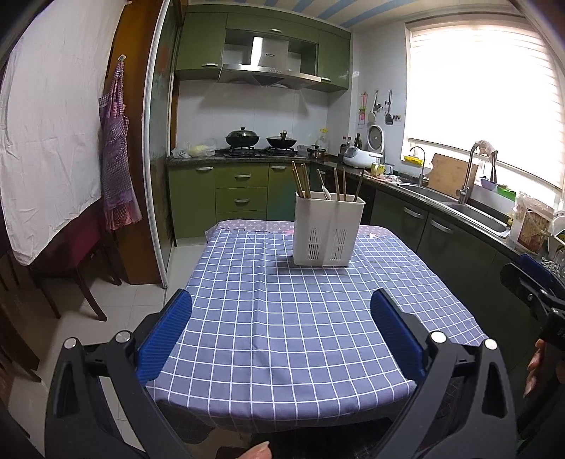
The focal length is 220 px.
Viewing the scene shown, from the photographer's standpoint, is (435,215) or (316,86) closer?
(435,215)

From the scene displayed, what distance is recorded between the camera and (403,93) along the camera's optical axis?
1374 mm

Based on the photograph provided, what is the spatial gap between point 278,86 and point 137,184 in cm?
184.8

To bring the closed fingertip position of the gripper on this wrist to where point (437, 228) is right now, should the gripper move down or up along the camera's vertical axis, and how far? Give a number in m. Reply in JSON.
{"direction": "up", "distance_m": 0.048}

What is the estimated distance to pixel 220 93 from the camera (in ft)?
6.210

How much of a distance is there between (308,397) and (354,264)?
1.150 feet

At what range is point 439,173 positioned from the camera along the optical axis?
1212 millimetres

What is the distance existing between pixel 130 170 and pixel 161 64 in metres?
0.813

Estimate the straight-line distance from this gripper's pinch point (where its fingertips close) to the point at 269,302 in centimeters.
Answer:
26.5

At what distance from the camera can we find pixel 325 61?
5.575 ft

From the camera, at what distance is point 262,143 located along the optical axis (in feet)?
7.457

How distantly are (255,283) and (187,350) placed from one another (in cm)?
19.6

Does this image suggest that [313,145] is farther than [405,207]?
Yes

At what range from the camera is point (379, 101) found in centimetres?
165.9

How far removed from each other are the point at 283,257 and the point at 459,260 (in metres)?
0.797

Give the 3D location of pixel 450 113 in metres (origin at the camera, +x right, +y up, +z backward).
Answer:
(1.250, 0.868, -1.050)

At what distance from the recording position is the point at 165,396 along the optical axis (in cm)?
18.4

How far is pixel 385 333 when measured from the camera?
0.087m

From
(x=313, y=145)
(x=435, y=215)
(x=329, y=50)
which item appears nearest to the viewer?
(x=435, y=215)

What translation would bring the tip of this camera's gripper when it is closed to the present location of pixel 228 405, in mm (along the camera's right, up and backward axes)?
(-62, -174, -61)

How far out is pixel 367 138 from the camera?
5.948 feet

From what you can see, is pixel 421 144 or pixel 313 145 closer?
pixel 421 144

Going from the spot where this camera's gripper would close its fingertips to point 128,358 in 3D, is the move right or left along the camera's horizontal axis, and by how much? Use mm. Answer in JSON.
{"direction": "left", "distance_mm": 55}

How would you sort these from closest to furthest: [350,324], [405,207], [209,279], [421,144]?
[350,324] < [209,279] < [405,207] < [421,144]

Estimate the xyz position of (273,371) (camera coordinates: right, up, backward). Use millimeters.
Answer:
(-9, -187, -247)

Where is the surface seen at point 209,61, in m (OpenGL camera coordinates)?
(-0.629, 1.500, -1.414)

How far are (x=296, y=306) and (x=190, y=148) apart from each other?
185.9 centimetres
